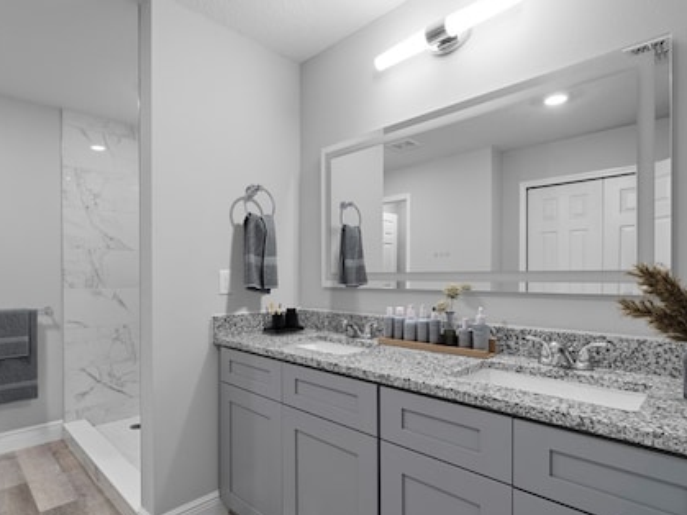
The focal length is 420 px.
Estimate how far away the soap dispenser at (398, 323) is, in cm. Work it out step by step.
Opposite edges: (399, 306), (398, 339)
Physical span ≈ 14.7 cm
Span in pixels = sqrt((399 - 398)^2 + (339 - 306)^2) = 33 px
Depth = focal length * physical span / span in pixels = 420 * 14.7 / 33 = 187.1 cm
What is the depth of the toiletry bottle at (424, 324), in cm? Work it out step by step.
Opposite edges: (423, 305), (420, 342)
Physical span ≈ 15.6 cm
Span in pixels = sqrt((423 - 420)^2 + (342 - 305)^2) = 37 px
Depth = focal length * physical span / span in pixels = 420 * 15.6 / 37 = 177.1 cm
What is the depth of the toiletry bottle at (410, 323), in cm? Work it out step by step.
Opposite edges: (409, 305), (409, 341)
Physical span ≈ 15.5 cm
Span in pixels = 341 - 305 = 36 px
Depth = focal length * physical span / span in pixels = 420 * 15.5 / 36 = 180.8 cm
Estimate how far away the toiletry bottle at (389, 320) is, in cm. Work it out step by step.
Opposite edges: (388, 306), (388, 338)
Physical span ≈ 14.4 cm
Span in pixels = 338 - 306 = 32 px
Depth = focal length * physical span / span in pixels = 420 * 14.4 / 32 = 189.0 cm
